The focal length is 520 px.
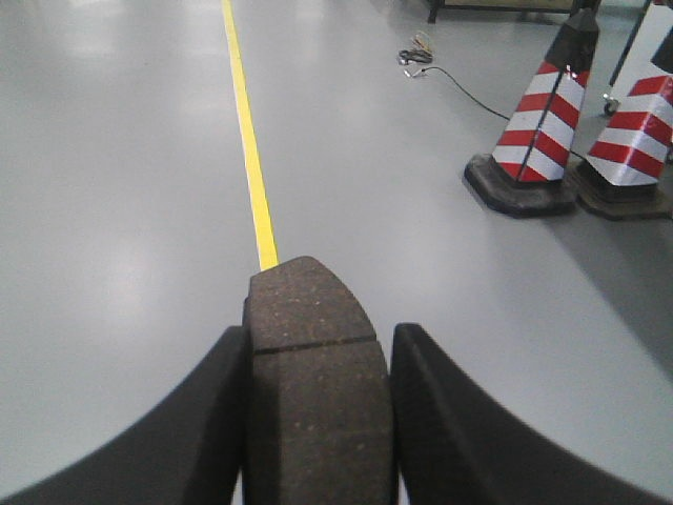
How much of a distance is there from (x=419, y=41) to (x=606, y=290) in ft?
6.496

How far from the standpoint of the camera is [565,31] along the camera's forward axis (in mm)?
1675

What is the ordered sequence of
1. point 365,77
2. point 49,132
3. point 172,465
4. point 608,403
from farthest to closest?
1. point 365,77
2. point 49,132
3. point 608,403
4. point 172,465

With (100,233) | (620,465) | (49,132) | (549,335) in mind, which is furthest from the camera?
(49,132)

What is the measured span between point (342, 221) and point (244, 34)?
1807 millimetres

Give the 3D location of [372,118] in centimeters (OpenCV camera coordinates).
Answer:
(22.8, -51.6, 238.0)

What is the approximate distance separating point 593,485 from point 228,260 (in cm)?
151.4

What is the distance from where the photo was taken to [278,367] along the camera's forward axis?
12.4 centimetres

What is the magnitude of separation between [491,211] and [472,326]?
0.584 m

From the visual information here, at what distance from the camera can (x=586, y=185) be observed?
2.053 m

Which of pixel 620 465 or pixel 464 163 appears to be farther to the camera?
pixel 464 163

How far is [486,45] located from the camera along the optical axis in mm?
3262

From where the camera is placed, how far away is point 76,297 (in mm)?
1392

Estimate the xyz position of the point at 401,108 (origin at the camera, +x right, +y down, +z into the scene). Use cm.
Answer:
(37.3, -58.2, 248.0)

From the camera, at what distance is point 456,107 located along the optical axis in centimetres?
255.3

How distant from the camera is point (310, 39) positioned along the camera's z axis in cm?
308.8

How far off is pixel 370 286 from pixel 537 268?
56.4 cm

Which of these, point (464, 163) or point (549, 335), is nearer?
point (549, 335)

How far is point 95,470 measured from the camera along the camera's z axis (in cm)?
7.4

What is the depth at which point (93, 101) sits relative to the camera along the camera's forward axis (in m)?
2.252

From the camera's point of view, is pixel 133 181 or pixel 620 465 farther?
pixel 133 181

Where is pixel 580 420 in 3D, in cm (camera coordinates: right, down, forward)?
(61.8, 45.5, 124.8)

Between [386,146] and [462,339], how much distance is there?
3.354ft
